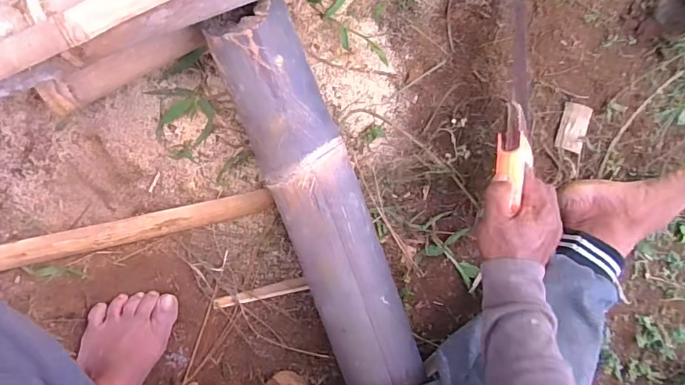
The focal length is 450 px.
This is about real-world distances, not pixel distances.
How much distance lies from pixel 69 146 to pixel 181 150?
0.467 feet

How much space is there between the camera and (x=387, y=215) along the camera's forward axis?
630 millimetres

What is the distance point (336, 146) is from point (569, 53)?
1.359ft

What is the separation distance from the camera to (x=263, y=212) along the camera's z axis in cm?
60.0

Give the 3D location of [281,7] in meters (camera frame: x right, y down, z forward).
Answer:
(-0.066, -0.198, 0.469)

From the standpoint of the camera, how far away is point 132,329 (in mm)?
541

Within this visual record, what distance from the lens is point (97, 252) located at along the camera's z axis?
557 mm

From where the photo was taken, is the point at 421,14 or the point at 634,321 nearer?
the point at 421,14

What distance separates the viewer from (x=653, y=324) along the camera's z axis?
27.89 inches

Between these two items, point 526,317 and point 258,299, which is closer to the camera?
point 526,317

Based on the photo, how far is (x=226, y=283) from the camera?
588mm

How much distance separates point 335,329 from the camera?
0.53 metres

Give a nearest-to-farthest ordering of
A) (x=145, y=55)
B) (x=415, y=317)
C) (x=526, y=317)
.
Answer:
(x=526, y=317), (x=145, y=55), (x=415, y=317)

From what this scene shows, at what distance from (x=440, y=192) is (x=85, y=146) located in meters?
0.48

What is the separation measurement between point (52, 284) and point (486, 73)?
25.92 inches

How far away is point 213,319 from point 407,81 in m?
0.42

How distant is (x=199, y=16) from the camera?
16.44 inches

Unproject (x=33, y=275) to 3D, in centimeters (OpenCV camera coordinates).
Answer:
(-39.0, 10.5, 53.8)

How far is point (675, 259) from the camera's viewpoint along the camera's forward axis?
0.72m

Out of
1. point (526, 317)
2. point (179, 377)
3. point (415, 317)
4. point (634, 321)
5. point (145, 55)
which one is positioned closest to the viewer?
point (526, 317)

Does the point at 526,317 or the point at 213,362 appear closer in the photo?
the point at 526,317

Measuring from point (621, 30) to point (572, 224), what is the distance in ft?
1.00

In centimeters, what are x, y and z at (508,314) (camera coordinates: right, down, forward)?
(15.8, 11.7, 45.3)
